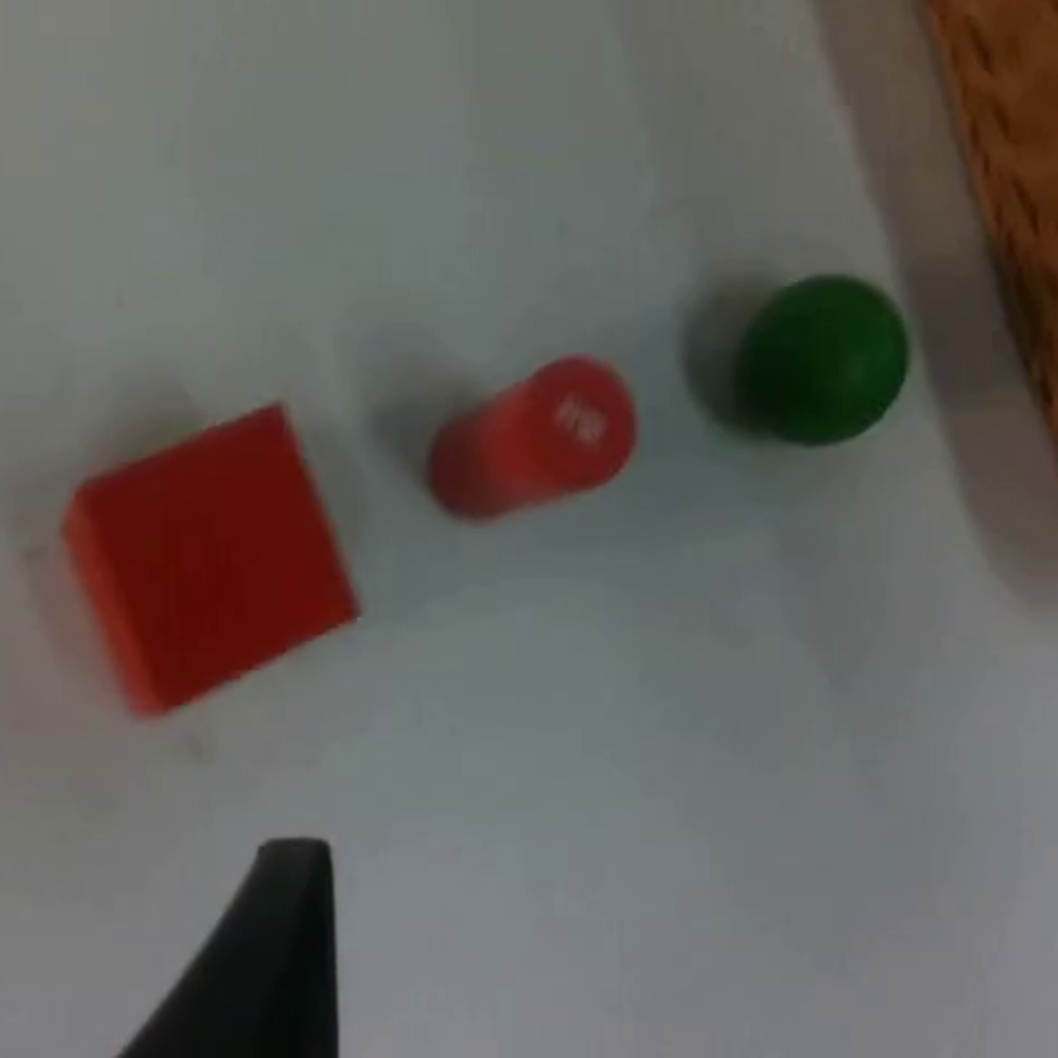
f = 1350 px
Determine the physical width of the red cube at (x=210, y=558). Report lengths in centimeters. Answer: approximately 6 centimeters
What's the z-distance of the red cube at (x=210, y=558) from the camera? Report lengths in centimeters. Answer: approximately 28 centimeters
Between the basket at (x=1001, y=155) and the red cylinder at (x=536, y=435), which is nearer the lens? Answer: the red cylinder
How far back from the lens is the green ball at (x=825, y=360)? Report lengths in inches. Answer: approximately 14 inches
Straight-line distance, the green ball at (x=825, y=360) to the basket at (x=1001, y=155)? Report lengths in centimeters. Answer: approximately 10 centimeters
